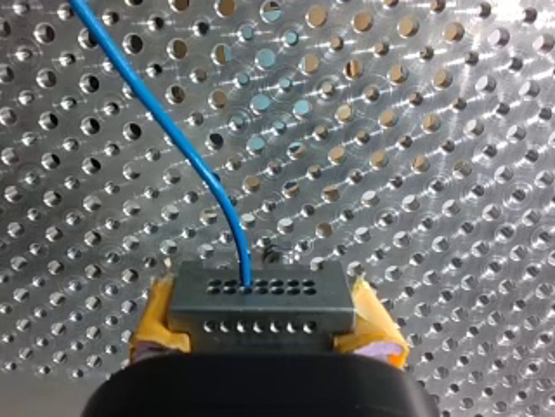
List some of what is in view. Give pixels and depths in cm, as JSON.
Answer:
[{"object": "grey connector", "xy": [262, 301], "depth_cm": 11.7}]

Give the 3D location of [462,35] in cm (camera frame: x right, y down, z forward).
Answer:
(8.1, -7.6, 23.8)

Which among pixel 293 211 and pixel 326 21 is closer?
pixel 326 21

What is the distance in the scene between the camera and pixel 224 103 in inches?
9.83

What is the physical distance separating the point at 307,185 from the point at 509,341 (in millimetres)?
147

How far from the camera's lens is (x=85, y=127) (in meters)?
0.253

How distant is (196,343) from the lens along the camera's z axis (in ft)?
0.385

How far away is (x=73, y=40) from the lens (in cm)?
23.7

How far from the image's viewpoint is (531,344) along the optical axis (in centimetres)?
29.8

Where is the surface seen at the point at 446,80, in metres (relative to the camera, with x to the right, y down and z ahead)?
(0.077, -0.058, 0.245)

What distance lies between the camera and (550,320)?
29.2cm

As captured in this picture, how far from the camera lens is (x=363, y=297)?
128 mm

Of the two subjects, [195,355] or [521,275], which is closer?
[195,355]

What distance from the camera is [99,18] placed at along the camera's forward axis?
23.4 centimetres

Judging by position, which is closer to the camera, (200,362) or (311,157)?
(200,362)

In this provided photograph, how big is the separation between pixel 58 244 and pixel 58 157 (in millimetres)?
47

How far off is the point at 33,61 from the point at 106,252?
0.332ft

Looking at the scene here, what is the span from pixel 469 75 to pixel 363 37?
5.1cm
